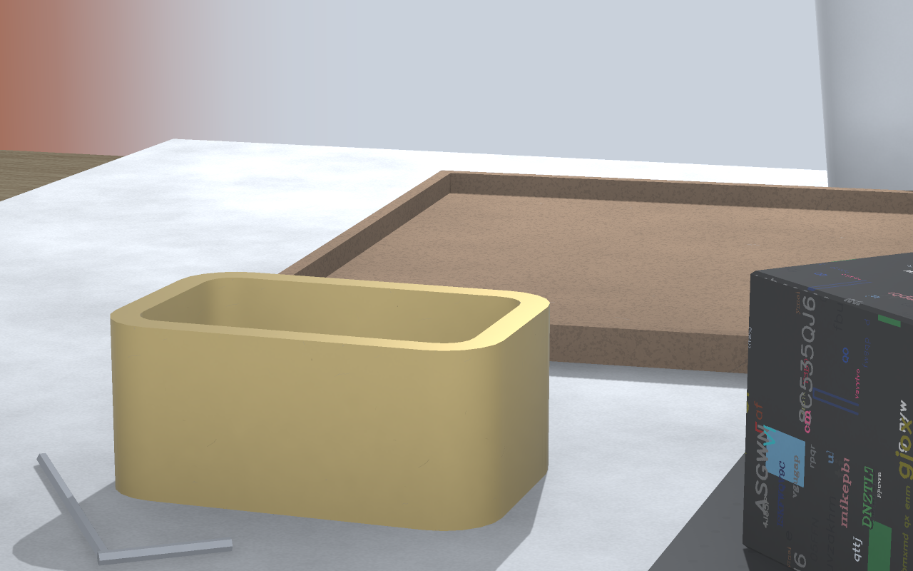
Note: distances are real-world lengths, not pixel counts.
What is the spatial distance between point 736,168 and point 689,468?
1.503 feet

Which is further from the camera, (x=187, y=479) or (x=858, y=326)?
(x=187, y=479)

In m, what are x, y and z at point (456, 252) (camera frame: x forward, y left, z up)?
(0.812, 0.000, 0.012)

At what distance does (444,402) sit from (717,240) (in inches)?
13.07

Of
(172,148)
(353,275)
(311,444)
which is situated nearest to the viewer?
(311,444)

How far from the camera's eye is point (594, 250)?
817mm

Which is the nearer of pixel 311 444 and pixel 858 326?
pixel 858 326

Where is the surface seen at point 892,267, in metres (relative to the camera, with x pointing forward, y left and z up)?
(0.500, -0.094, 0.004)

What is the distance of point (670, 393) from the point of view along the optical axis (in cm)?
64.5

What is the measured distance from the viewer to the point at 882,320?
1.504 feet

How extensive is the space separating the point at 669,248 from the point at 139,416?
0.317 m

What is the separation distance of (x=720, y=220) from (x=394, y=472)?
1.211 ft

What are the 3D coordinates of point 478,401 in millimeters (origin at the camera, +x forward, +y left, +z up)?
(522, -5, -26)

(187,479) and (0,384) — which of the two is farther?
(0,384)

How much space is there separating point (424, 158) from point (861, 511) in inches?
23.19

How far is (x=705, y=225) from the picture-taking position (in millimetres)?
863

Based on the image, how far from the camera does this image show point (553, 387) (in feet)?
2.134

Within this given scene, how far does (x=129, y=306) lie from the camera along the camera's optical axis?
56.0 cm

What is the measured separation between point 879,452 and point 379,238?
0.388m

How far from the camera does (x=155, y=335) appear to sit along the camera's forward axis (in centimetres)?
53.8

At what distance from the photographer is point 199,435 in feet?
1.772

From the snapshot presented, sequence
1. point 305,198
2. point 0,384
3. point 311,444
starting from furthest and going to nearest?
point 305,198 → point 0,384 → point 311,444

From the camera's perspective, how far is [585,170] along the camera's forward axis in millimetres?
1011
